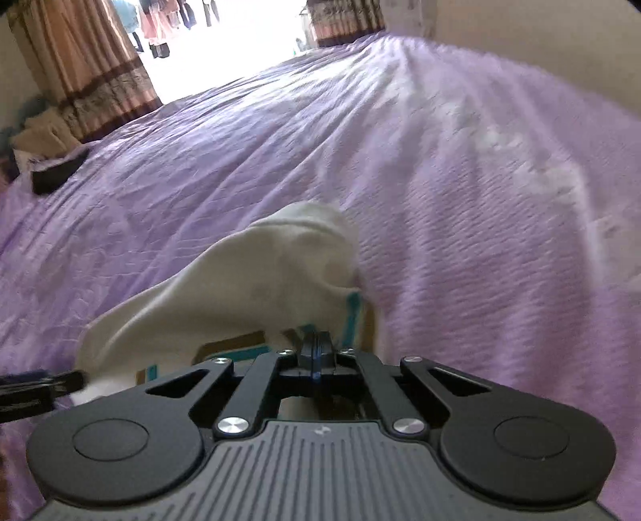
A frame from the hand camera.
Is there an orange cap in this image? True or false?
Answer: False.
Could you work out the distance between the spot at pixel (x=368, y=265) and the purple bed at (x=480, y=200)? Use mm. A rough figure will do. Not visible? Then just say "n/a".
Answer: Roughly 104mm.
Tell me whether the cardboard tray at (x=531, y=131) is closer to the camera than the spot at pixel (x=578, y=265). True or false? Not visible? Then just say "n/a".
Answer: n/a
